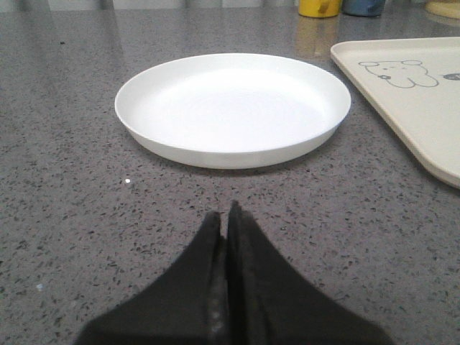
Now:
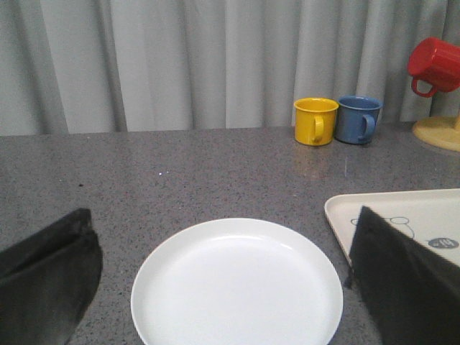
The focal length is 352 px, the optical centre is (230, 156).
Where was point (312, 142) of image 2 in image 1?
[317, 13]
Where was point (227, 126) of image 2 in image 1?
[224, 6]
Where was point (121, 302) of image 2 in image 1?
[106, 117]
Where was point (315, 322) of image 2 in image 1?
[318, 128]
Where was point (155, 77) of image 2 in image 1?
out of view
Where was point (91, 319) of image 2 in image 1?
[71, 128]
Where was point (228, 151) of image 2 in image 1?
[224, 22]
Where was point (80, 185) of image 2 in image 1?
[62, 43]
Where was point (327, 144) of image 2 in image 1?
[333, 16]
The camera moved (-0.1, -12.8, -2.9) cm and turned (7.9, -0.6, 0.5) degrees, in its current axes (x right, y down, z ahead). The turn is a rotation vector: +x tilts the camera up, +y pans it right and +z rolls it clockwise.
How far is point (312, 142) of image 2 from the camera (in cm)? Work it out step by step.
Match in image 1: (317, 13)
Lens distortion: small
Without the rotation = (317, 13) rotated by (-7.9, 0.6, -0.5) degrees = (316, 66)
Shift in y = 66 - 142 = -76 px
Pixels from centre = 66 - 156 = -90 px
Depth = (focal length × move down - pixels from centre × move ahead) / shift = (352 × (-12.8) - (-90) × (-2.9)) / (-76) = (-4505.6 - 261) / (-76) = -4766.6 / (-76) = 62.7 cm
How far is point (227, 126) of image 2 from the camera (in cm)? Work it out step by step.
Match in image 1: (224, 6)
Lens distortion: small
Without the rotation = (224, 6) rotated by (-7.9, 0.6, -0.5) degrees = (227, 61)
Shift in y = 61 - 126 = -65 px
Pixels from centre = 61 - 156 = -95 px
Depth = (focal length × move down - pixels from centre × move ahead) / shift = (352 × (-12.8) - (-95) × (-2.9)) / (-65) = (-4505.6 - 275.5) / (-65) = -4781.1 / (-65) = 73.6 cm
